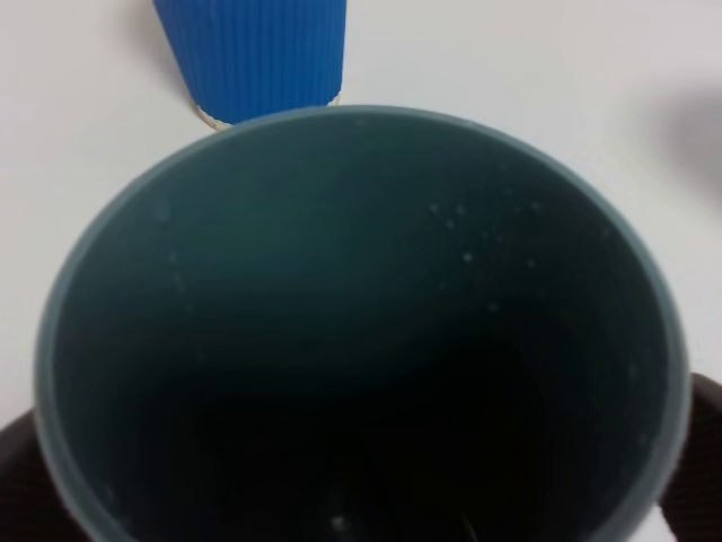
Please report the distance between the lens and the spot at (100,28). Approximately 279 millimeters.
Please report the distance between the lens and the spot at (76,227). Approximately 222 millimeters.
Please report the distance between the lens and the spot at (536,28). Approximately 294 millimeters.
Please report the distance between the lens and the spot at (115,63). Approximately 269 millimeters.
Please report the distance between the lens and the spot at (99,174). Approximately 236 millimeters.
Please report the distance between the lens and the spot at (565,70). Approximately 280 millimeters.
